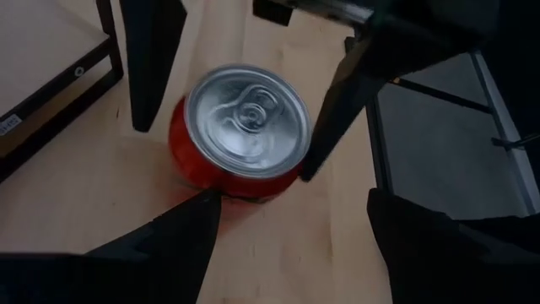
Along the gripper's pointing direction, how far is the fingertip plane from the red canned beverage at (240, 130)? 1.5cm.
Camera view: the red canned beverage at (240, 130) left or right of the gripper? Left.
